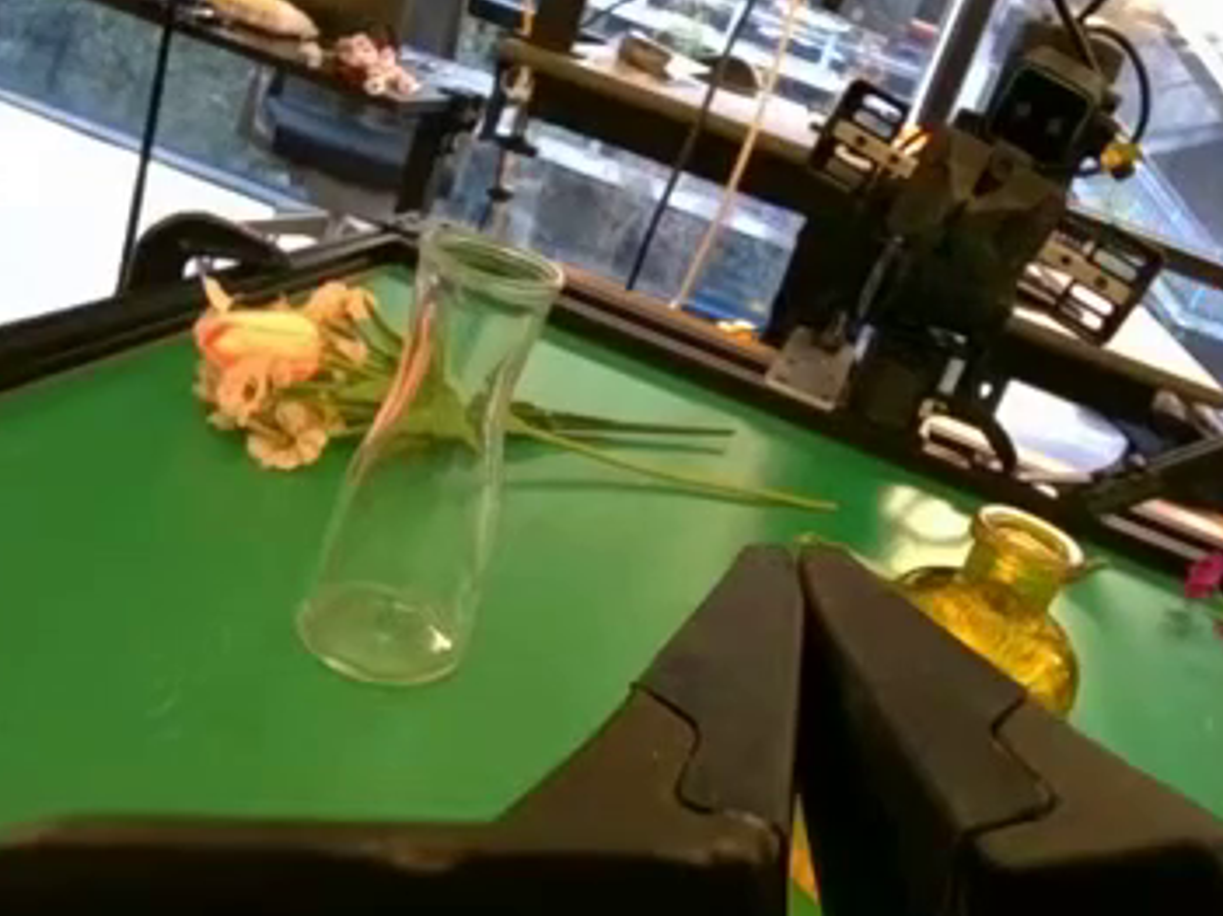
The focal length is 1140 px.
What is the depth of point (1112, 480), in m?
0.750
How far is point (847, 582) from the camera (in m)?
0.094
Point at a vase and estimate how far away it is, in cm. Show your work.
Position in the image: (386, 617)
Edges: (363, 438), (502, 485)
Apparent size = sqrt((502 - 363)^2 + (485 - 438)^2) = 147 px
True size ≈ 4.5 cm
Distance = focal length * true size / apparent size = 1140 * 4.5 / 147 = 34.9 cm
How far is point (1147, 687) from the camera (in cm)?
57.1
